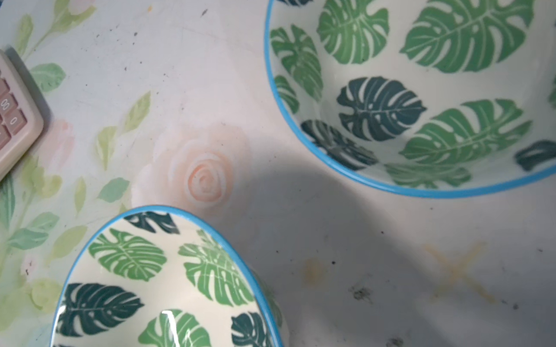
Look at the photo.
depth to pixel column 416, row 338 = 12.2 centimetres
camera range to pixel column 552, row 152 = 8.6 centimetres
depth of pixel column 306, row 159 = 15.7 centimetres
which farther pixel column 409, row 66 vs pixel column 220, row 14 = pixel column 220, row 14
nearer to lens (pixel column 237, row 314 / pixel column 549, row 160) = pixel column 549, row 160
